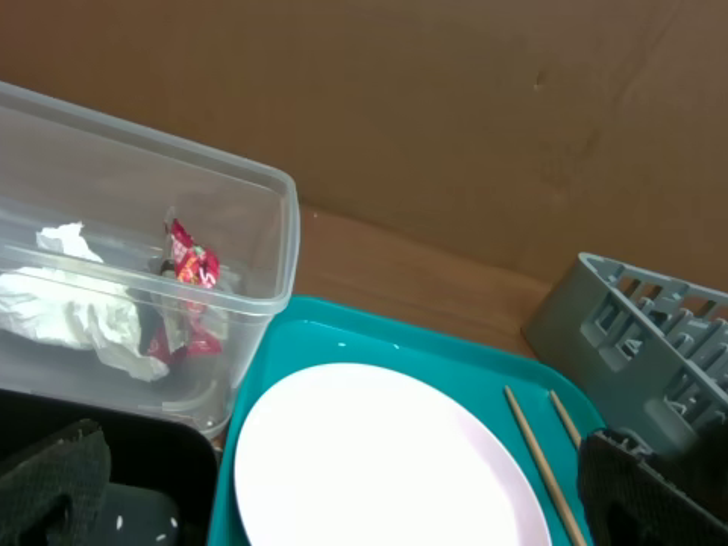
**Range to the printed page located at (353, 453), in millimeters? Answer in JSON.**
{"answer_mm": null}

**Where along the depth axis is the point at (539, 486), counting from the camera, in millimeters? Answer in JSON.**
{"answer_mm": 346}

